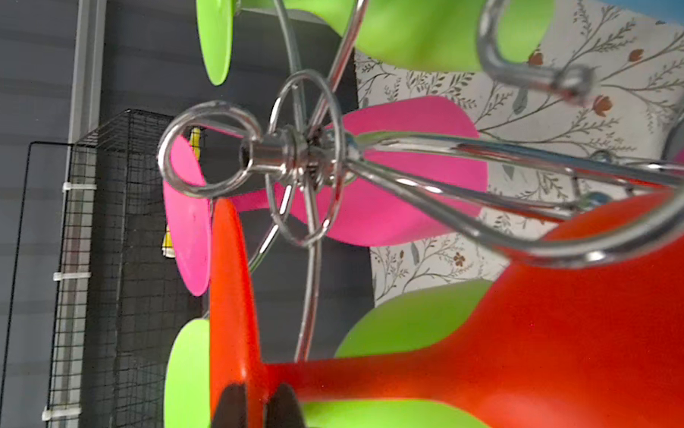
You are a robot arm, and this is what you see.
For this photo, is pixel (415, 411) or pixel (664, 86) closer to the camera? Reply in plain English.

The closer one is pixel (415, 411).

What is the depth value of pixel (26, 280), in millimeters? Reply in plain English.

Looks like 522 mm.

Where along the depth axis is pixel (459, 426), counting from the camera, in millimeters? Reply in plain English.

Somewhere near 231 mm.

Range to pixel (396, 48), in millimeters? Reply in plain English.

I'd say 254 mm.

how far away is pixel (78, 422) from the camera in this shot
(Unit: millimeters) Reply in plain English.

Approximately 530 mm.

Estimate the distance between the camera and pixel (138, 108). (Unit: millimeters) Reply in plain English.

599 mm.

Measure how far pixel (396, 48) and pixel (78, 422) are from each other. (Unit: millimeters) Reply in plain English.

Just about 493 mm.

